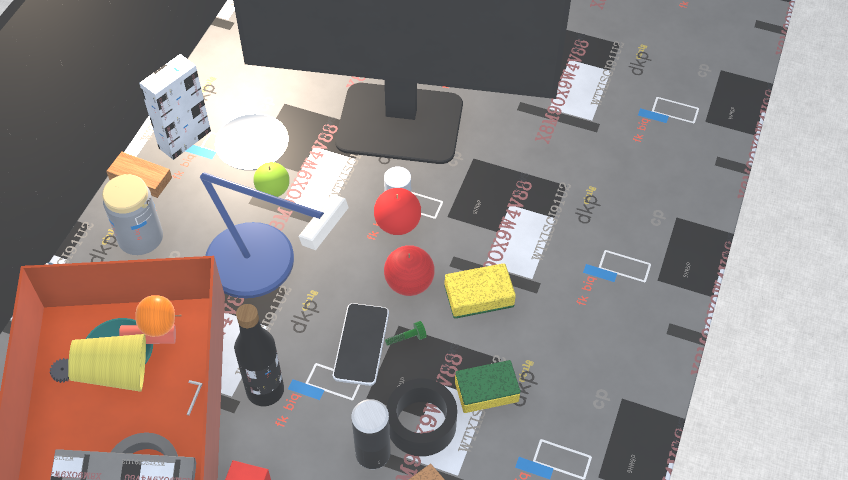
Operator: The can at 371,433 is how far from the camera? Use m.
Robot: 1.58 m
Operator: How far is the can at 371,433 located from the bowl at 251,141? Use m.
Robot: 0.69 m
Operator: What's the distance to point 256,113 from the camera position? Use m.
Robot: 2.05 m
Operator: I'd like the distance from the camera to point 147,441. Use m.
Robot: 1.68 m
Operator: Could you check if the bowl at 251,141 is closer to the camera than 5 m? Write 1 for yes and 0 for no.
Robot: 1
